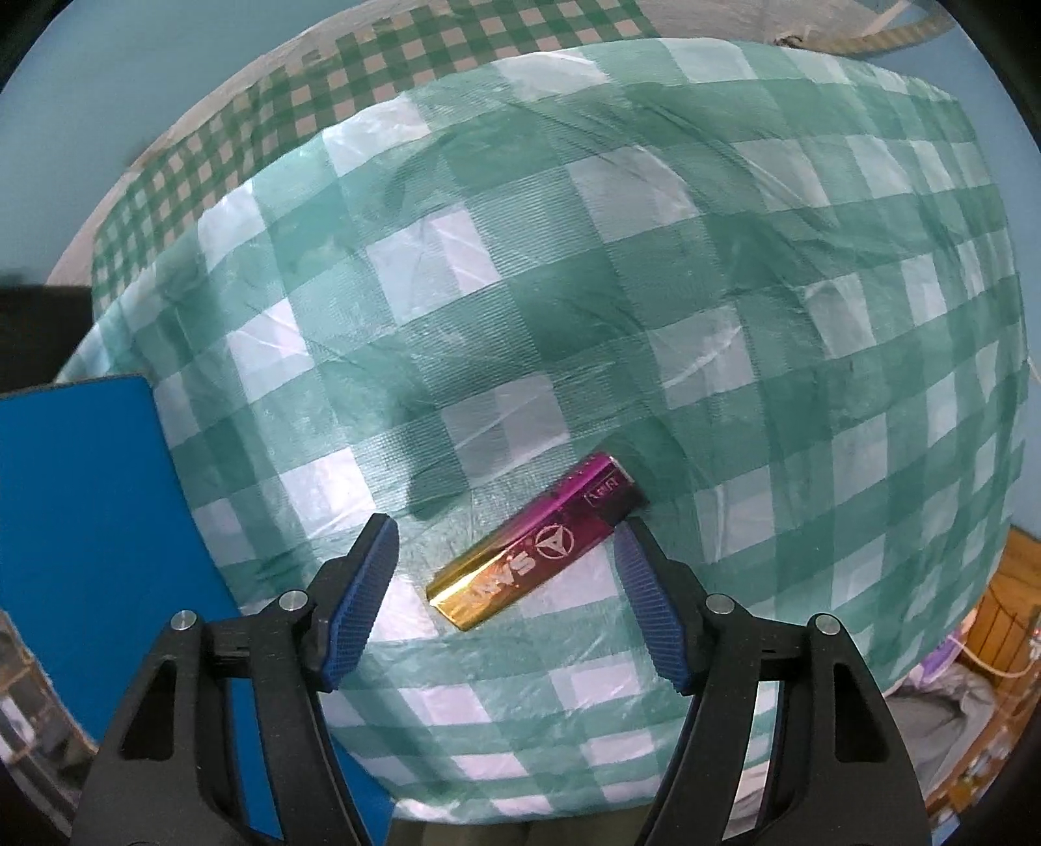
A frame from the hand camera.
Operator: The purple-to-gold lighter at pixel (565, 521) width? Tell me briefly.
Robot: Close to 2.2 centimeters.
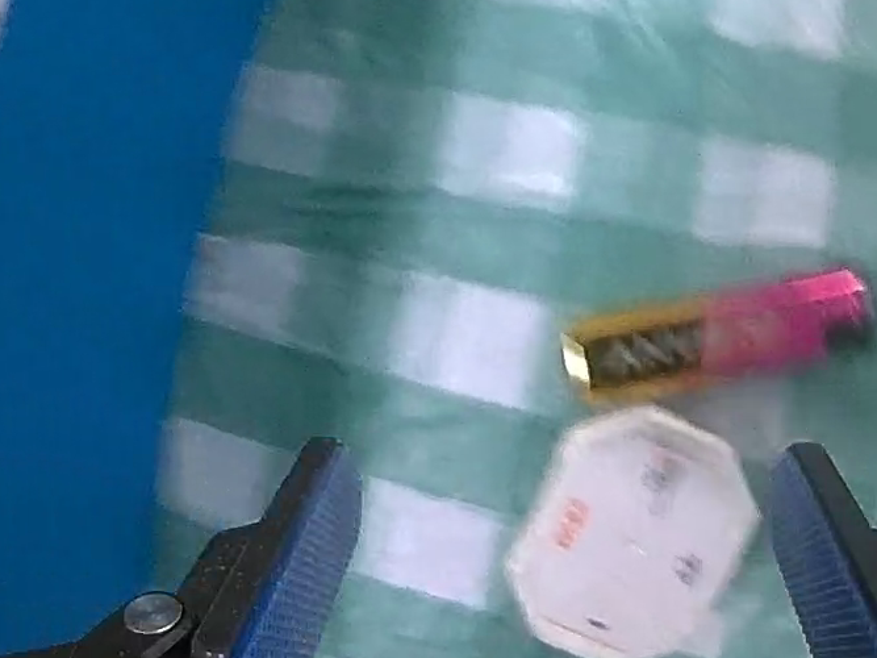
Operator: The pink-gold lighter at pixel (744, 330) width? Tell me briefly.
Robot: Close to 2.2 centimeters.
